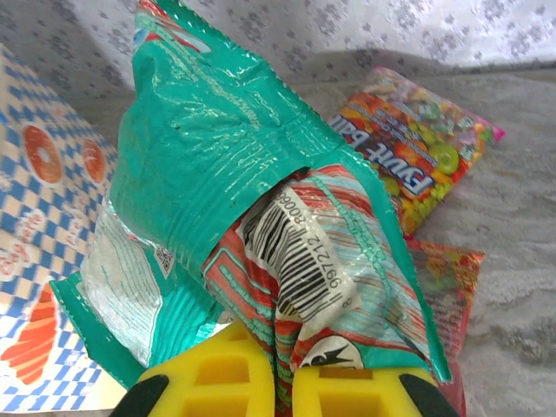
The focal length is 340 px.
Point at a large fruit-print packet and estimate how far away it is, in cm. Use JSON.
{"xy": [415, 136], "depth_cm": 43.6}
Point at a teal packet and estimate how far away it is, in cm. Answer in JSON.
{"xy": [215, 130], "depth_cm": 7.9}
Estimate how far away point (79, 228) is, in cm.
26.8
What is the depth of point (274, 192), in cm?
7.4
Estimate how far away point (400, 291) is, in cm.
7.1
